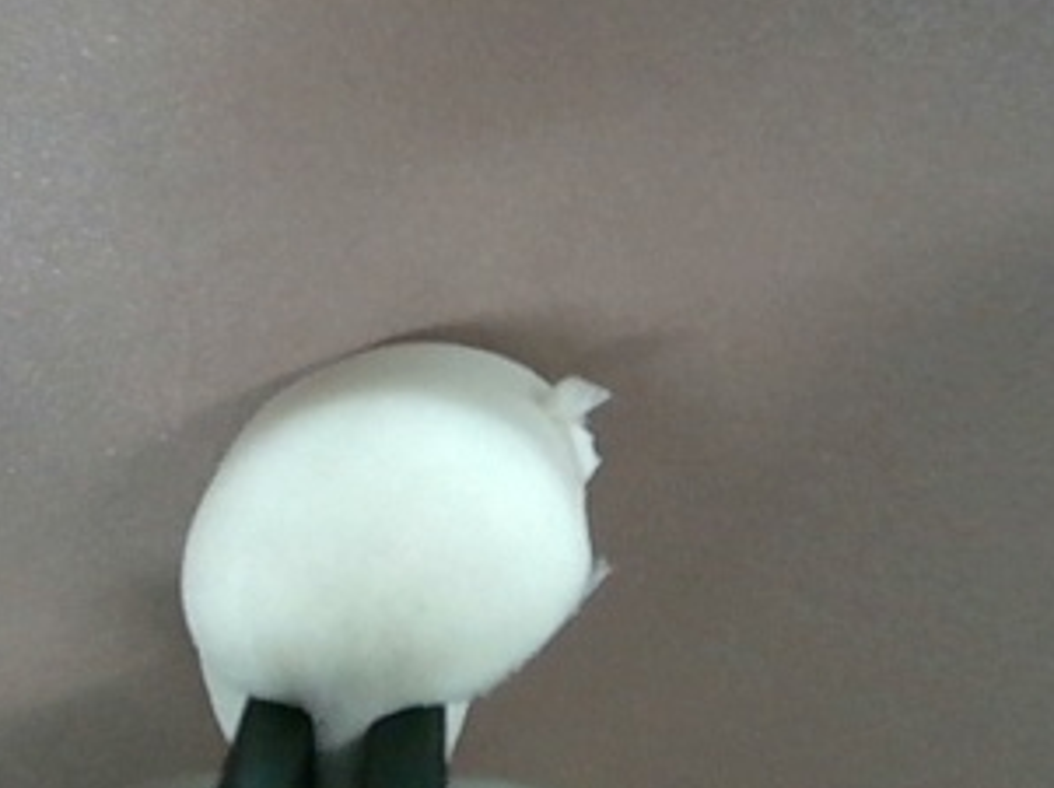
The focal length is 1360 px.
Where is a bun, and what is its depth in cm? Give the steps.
Location: (379, 541)
Edges: (205, 496), (492, 685)
Span in pixels = sqrt((492 - 205)^2 + (685 - 496)^2) = 344 px
Real span: about 3.8 cm
Distance from the camera = focal length * real span / span in pixels = 1360 * 3.8 / 344 = 15.0 cm
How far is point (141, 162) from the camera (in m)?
0.17
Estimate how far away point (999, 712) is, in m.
0.17
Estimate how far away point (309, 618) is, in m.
0.14
